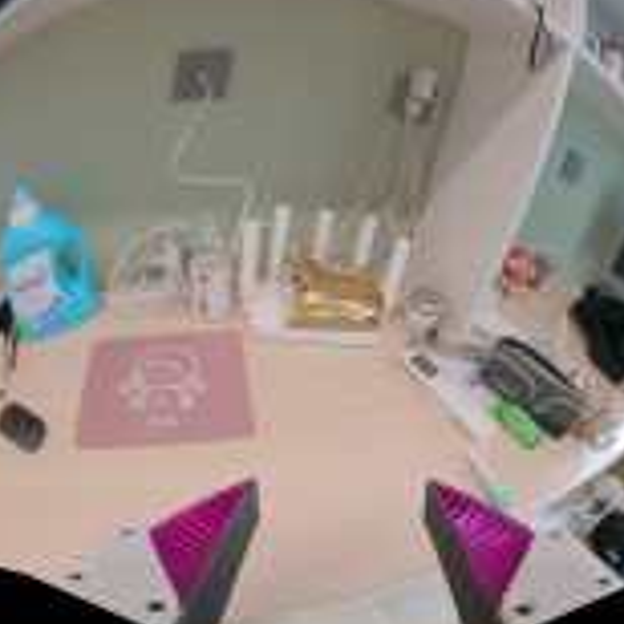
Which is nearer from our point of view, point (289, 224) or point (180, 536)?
point (180, 536)

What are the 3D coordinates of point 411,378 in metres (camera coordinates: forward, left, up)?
(0.560, -0.163, -0.108)

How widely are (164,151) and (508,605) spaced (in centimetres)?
66.0

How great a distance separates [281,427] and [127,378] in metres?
0.247

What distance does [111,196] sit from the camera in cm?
53.7

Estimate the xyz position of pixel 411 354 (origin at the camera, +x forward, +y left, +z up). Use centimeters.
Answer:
(57.7, -16.6, -6.9)

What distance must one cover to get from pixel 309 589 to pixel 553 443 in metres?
0.469

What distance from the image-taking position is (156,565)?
7.4 cm

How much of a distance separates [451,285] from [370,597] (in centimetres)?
95.8

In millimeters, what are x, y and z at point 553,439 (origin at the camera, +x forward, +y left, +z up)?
(483, -419, -212)

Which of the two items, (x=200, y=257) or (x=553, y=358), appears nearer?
(x=200, y=257)

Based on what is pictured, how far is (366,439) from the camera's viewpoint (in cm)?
45.5

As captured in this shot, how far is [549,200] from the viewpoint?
78.6 centimetres

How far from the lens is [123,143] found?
0.488 metres

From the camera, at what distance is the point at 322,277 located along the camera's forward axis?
558 mm

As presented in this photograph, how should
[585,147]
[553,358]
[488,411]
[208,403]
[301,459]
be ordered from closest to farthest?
[301,459]
[208,403]
[488,411]
[553,358]
[585,147]

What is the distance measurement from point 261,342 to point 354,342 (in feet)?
0.508

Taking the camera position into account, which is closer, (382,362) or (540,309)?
(382,362)

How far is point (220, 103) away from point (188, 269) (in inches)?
11.69

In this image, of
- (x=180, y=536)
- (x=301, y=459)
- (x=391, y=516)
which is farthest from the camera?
(x=301, y=459)

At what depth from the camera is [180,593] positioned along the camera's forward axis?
6.7 centimetres

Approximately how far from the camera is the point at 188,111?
19.38 inches

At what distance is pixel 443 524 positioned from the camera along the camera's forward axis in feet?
0.353
